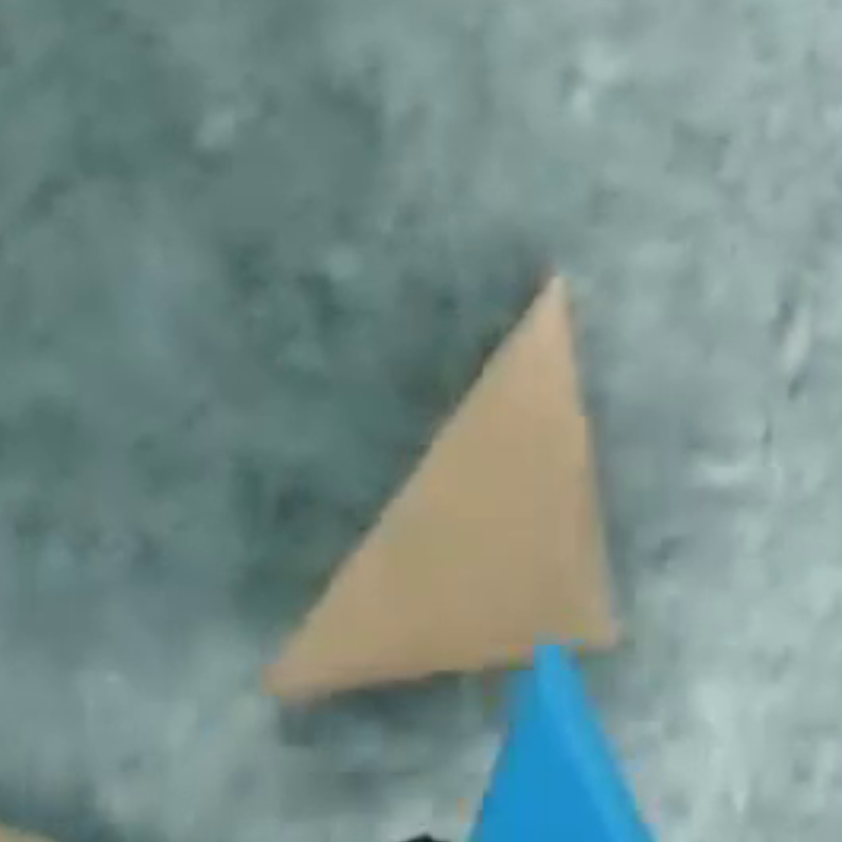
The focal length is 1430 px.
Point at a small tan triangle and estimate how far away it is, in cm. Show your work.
Location: (481, 563)
Opposite edges: (407, 480), (615, 631)
Size in the image = √((615 - 407)² + (631 - 480)²) = 257 px
Actual size ≈ 2.5 cm
Distance = focal length × actual size / size in the image = 1430 × 2.5 / 257 = 13.9 cm
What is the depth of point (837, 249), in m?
0.136
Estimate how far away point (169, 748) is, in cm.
14.5
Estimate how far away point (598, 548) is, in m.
0.140
